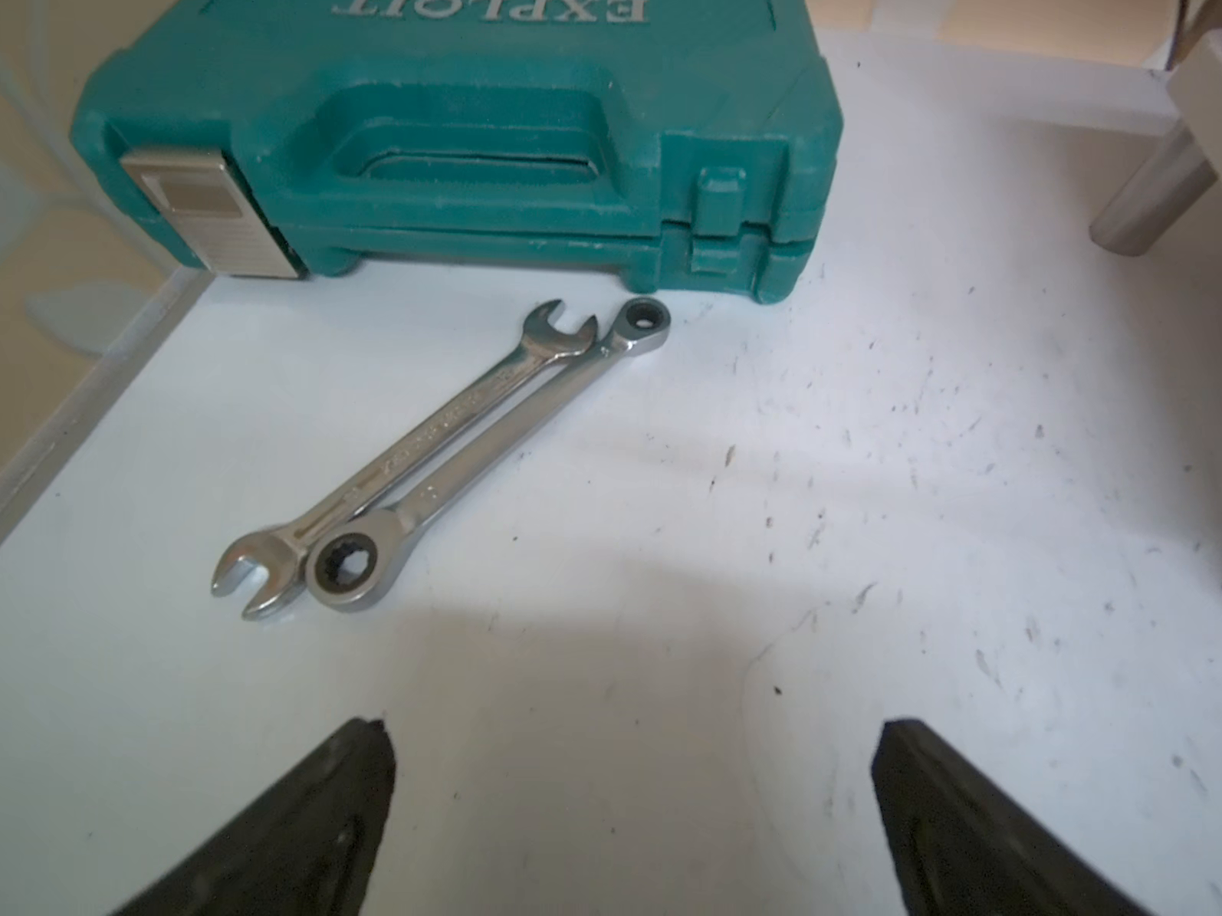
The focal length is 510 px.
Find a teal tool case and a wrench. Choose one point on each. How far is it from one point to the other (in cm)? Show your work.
Teal tool case: at (619, 135), depth ~ 15.6 cm
Wrench: at (277, 546), depth ~ 14.4 cm
Gap across the image ~ 15.0 cm
Depth gap = 15.6 - 14.4 = 1.2 cm
Straight-line distance = sqrt(gap across the image**2 + depth gap**2) = sqrt(15.0**2 + 1.2**2) = 15.0 cm
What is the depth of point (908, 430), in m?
0.174
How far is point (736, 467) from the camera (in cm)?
16.5
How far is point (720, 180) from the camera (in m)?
0.156
